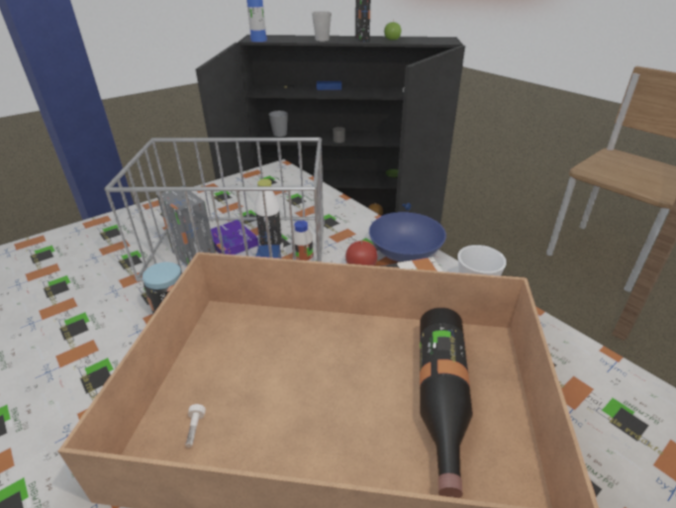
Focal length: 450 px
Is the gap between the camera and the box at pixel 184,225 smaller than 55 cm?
No
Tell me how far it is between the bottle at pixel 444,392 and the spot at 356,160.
Around 160.9 cm
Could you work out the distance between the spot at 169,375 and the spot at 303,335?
Around 23.5 cm
